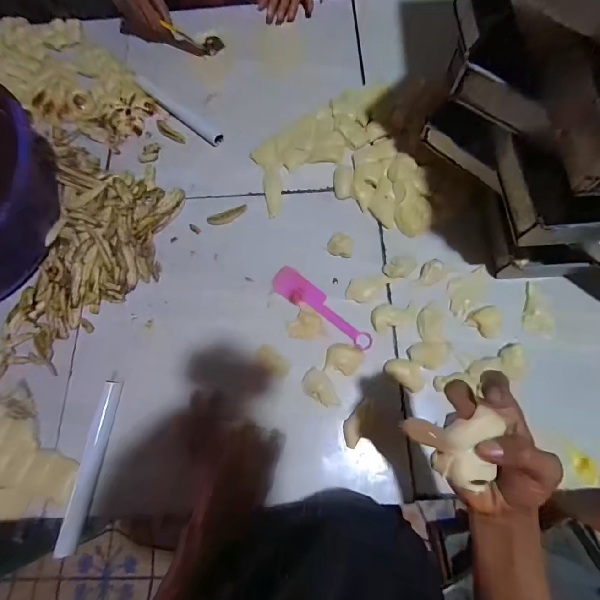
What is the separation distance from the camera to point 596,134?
11.89 inches

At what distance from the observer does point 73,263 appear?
1.728ft

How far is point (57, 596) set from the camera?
3.930ft

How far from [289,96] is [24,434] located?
2.747 feet

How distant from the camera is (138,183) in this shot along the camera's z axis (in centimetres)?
59.9

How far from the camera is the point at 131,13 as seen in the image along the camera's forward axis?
2.153 ft

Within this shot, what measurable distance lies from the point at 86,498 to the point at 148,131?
622 mm

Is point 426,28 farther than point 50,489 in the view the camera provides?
Yes

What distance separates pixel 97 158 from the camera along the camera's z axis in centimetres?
61.8

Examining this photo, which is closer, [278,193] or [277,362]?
[277,362]

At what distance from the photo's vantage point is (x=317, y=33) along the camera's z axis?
75.4 cm

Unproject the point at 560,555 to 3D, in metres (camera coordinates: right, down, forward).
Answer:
(0.784, 0.769, 1.002)

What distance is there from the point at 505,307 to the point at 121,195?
0.646 meters

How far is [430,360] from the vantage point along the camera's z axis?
493mm

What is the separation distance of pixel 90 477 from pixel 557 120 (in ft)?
2.300

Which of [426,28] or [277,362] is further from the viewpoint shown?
[426,28]

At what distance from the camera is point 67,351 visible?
518 millimetres

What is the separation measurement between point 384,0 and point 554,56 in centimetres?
52.4

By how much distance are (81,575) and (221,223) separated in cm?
144.7

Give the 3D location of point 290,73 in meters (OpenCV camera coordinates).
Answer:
(-0.022, -0.529, 0.777)

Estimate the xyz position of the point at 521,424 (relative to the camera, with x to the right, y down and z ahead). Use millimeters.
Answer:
(179, 100, 268)

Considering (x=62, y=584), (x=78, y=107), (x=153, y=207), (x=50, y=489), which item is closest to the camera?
(x=50, y=489)

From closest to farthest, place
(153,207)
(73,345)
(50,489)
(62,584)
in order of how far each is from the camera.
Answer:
(50,489) → (73,345) → (153,207) → (62,584)
